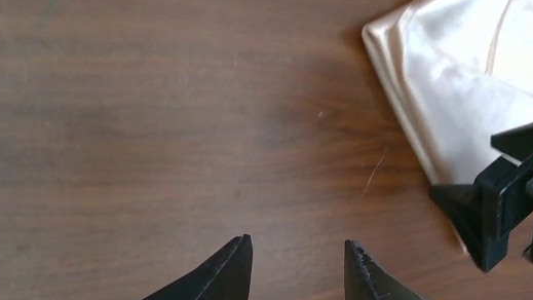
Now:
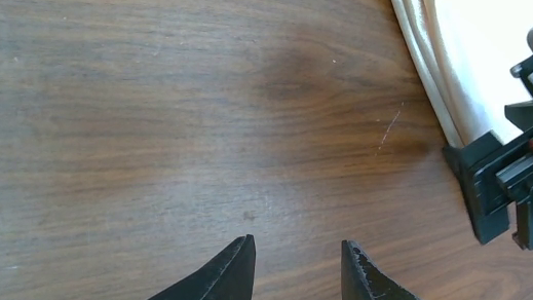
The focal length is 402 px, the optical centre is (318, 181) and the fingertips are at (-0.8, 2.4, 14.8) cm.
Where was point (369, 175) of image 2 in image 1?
[356, 214]
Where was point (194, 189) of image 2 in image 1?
[195, 229]
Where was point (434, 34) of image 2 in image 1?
[409, 88]
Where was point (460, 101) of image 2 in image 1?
[437, 146]
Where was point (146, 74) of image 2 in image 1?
[155, 130]
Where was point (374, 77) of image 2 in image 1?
[357, 127]
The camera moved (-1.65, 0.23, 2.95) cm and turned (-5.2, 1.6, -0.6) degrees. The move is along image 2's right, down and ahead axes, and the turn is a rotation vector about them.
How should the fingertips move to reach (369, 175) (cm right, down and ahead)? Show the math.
Match in image 1: (356, 214)
Lens distortion: small
Corrected for the turn = (356, 214) rotated by (5.2, -1.6, 0.6) degrees = (344, 178)
Disparity in x = 344 − 369 = -25 px
Pixels from centre = 344 − 318 = 26 px
Depth = (focal length × move right − pixels from centre × move ahead) ÷ disparity = (402 × (-1.65) − 26 × 2.95) ÷ (-25) = (-663.3 − 76.7) ÷ (-25) = -740 ÷ (-25) = 29.6 cm
Right of the camera = (x − centre x) × depth ÷ focal length = (369 − 318) × 29.6 ÷ 402 = 3.8 cm
Down from the camera = (y − centre y) × depth ÷ focal length = (175 − 181) × 29.6 ÷ 402 = -0.4 cm
From the fingertips = (right, down, depth) − fingertips = (3.8, -0.4, 29.6) − (-0.8, 2.4, 14.8) = (4.6, -2.8, 14.8) cm
Between the fingers? no
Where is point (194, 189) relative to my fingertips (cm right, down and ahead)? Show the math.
Match in image 1: (195, 229)
Lens distortion: small
Corrected for the turn = (195, 229) rotated by (5.2, -1.6, 0.6) degrees = (183, 191)
Disparity in x = 183 − 194 = -11 px
Pixels from centre = 183 − 318 = -135 px
Depth = (focal length × move right − pixels from centre × move ahead) ÷ disparity = (402 × (-1.65) − (-135) × 2.95) ÷ (-11) = (-663.3 − (-398.25)) ÷ (-11) = -265.05 ÷ (-11) = 24.1 cm
Right of the camera = (x − centre x) × depth ÷ focal length = (194 − 318) × 24.1 ÷ 402 = -7.4 cm
Down from the camera = (y − centre y) × depth ÷ focal length = (189 − 181) × 24.1 ÷ 402 = 0.5 cm
From the fingertips = (right, down, depth) − fingertips = (-7.4, 0.5, 24.1) − (-0.8, 2.4, 14.8) = (-6.6, -1.9, 9.3) cm
Between the fingers? no
